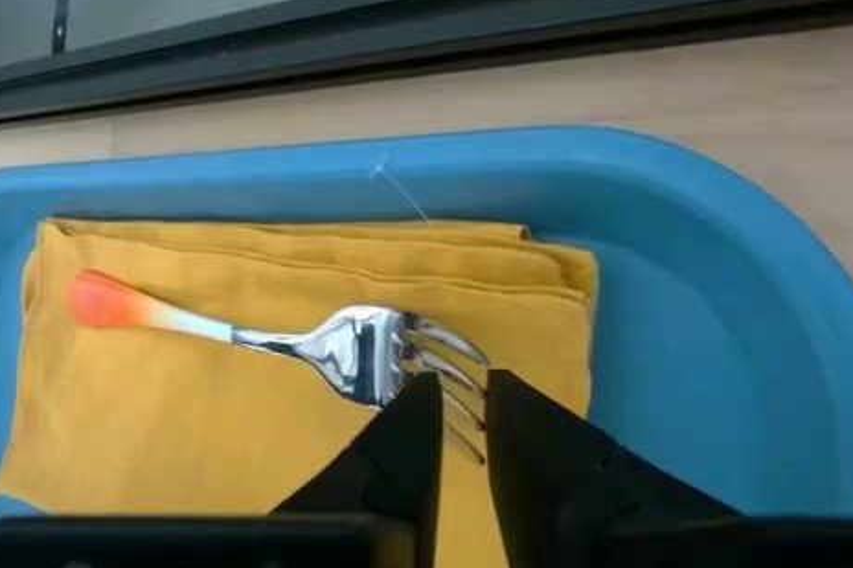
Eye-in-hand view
Question: For alignment with the yellow-orange napkin located at [181, 420], how should the TCP move across and up or down in its own frame? I need it in centimeters. Digits only. Positive means right and down.
Answer: (-8.2, +5.0)

Question: How far is the fork located at [291, 337] from the end effector fingertips? I need it in centimeters. Digits only.
Answer: 7.2

Question: How much approach distance remains between the fingertips and the yellow-orange napkin located at [181, 420]? I need it in centimeters. Digits only.
Answer: 6.8

